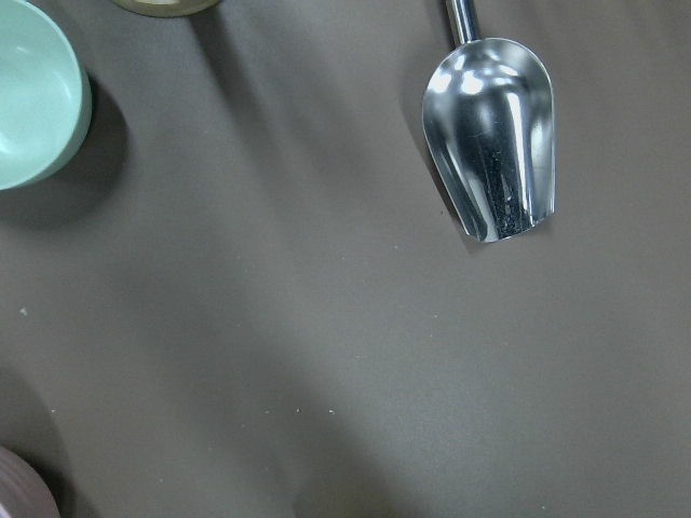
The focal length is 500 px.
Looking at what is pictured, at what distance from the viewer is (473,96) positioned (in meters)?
0.359

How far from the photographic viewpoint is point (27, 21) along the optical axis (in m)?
0.343

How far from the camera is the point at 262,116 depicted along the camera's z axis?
1.284 ft

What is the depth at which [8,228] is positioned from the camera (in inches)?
15.37

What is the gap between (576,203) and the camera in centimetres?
39.8

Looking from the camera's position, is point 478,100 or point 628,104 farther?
point 628,104

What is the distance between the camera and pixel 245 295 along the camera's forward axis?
395mm

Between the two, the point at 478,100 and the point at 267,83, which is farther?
the point at 267,83

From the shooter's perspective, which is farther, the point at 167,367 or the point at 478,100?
the point at 167,367

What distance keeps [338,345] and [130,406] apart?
0.565 ft

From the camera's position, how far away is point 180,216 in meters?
0.393

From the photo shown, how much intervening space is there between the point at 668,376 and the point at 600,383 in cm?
5.6

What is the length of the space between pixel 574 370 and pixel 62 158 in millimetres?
418

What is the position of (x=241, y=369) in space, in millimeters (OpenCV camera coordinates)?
(-84, 89, 397)

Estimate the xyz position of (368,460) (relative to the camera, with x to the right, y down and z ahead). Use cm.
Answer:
(1.8, 16.3, 40.2)

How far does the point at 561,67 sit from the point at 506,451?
31.0cm

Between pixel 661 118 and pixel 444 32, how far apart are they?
186 mm

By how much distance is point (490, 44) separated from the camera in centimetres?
34.8

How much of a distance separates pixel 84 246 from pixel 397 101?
0.890ft

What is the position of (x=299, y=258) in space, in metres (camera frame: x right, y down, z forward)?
(-0.037, 0.001, 0.395)

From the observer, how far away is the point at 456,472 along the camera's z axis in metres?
0.404
